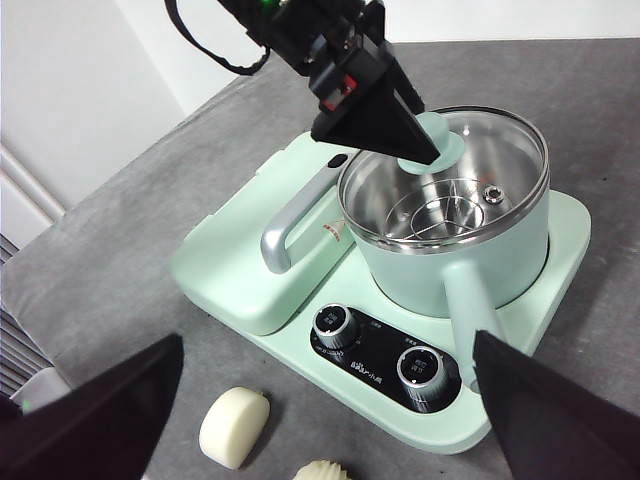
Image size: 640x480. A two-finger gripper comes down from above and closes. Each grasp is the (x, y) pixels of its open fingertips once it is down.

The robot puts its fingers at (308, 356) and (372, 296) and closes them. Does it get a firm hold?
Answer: No

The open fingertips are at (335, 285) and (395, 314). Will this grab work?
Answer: No

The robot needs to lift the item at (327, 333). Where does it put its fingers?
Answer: [[312, 308], [366, 353]]

